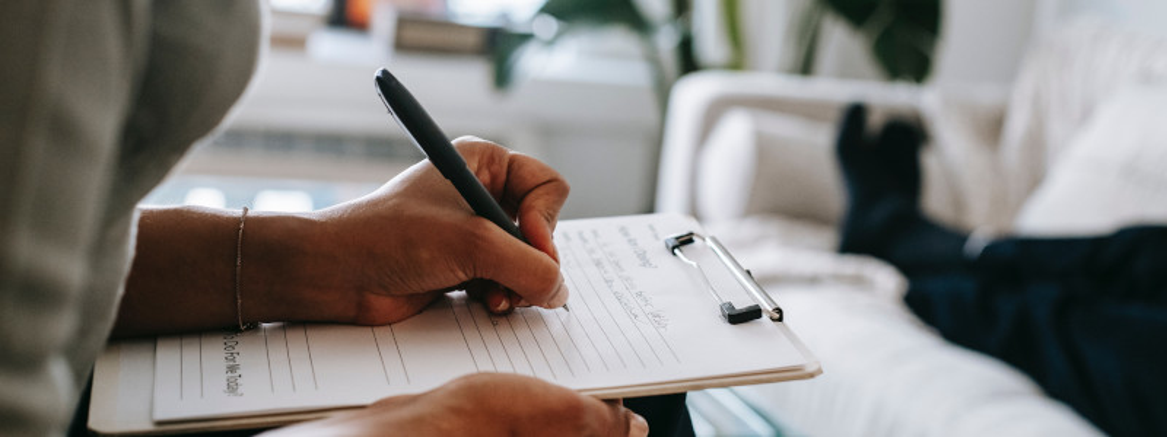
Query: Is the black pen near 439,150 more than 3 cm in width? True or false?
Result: False
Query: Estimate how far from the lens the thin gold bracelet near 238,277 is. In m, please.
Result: Somewhere near 0.745 m.
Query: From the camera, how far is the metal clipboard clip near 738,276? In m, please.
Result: The metal clipboard clip near 738,276 sits about 0.804 m away.
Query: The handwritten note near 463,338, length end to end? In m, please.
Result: That's around 0.293 m.
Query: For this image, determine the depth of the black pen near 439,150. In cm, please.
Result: It's 73.2 cm away.
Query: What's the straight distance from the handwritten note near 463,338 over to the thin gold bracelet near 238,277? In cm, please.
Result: It's about 11.2 cm.
